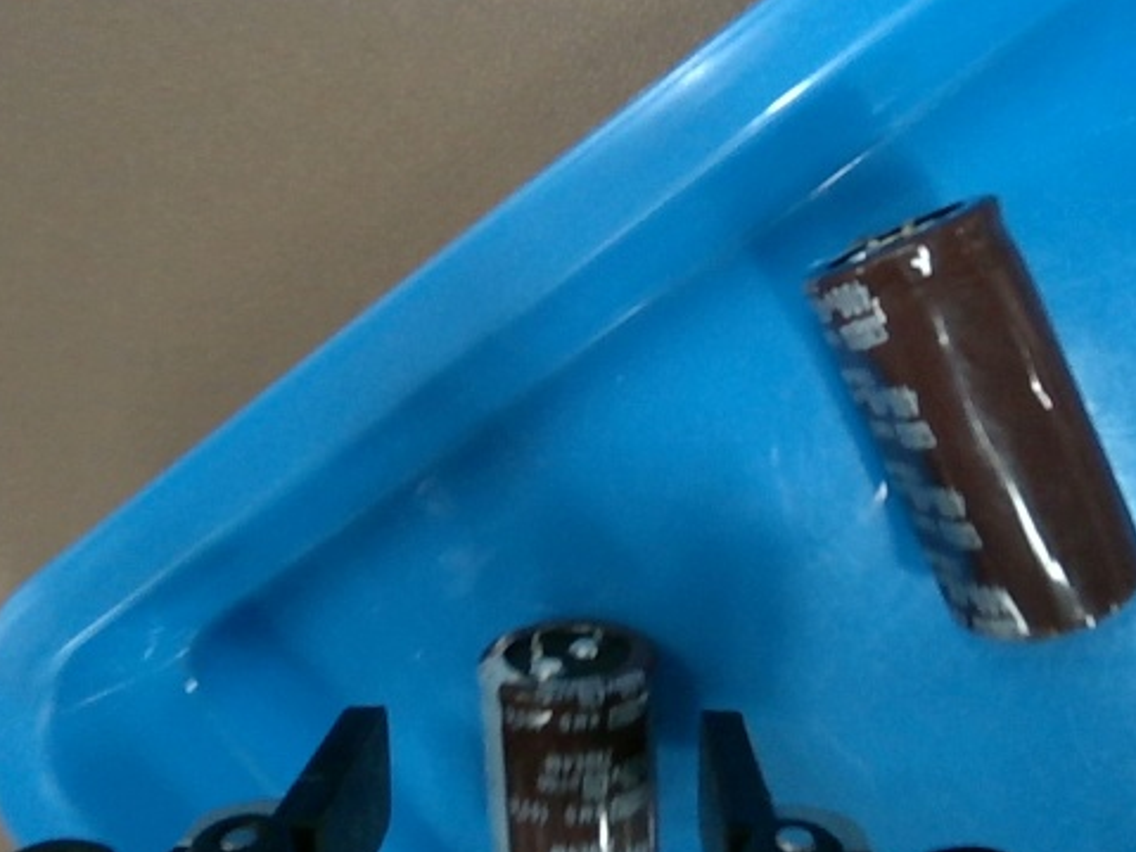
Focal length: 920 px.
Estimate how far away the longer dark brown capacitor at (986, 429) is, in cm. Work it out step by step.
Real size ≈ 3.0 cm
Opposite edges: (885, 474), (1079, 389)
Size in the image = √((1079 - 885)² + (474 - 389)²) = 212 px
Depth = focal length · real size / size in the image = 920 · 3.0 / 212 = 13.0 cm
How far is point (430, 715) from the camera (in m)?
0.18
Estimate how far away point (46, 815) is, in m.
0.16
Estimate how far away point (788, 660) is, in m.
0.17
